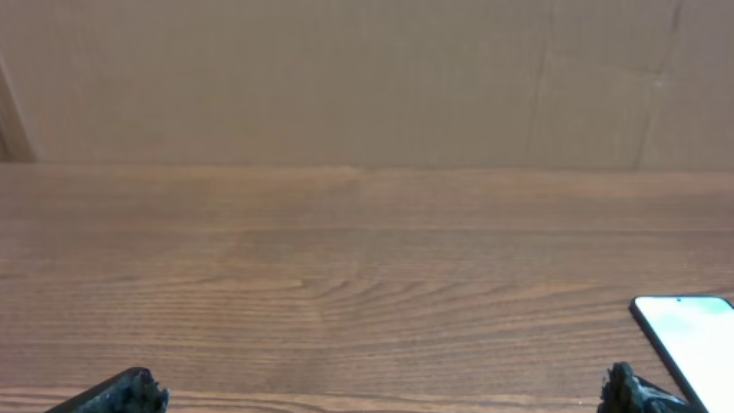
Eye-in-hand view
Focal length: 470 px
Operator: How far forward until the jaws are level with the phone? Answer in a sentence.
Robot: Ignoring sideways offset, the phone is ahead of the fingertips along the gripper's axis by 159 mm.
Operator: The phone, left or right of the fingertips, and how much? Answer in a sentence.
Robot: Centering the tool tip on the phone calls for a sideways translation of 226 mm right.
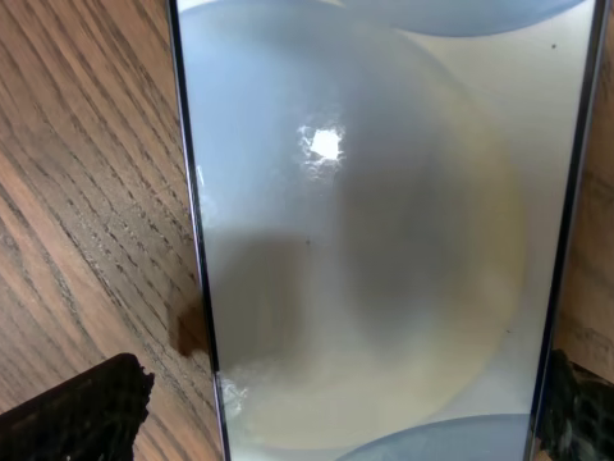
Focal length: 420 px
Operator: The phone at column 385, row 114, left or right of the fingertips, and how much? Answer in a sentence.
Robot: Centering the tool tip on the phone calls for a sideways translation of 8 mm right.
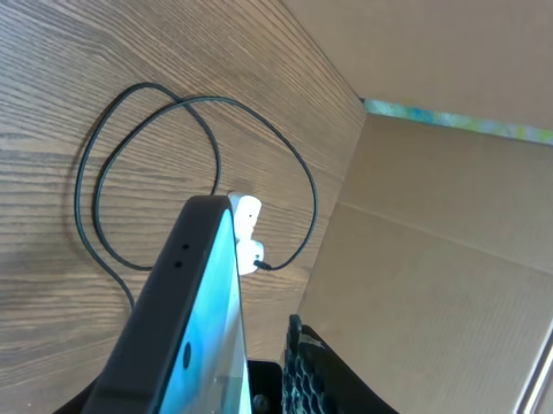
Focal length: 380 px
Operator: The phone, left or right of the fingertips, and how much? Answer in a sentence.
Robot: Centering the tool tip on the phone calls for a sideways translation of 7 mm left.
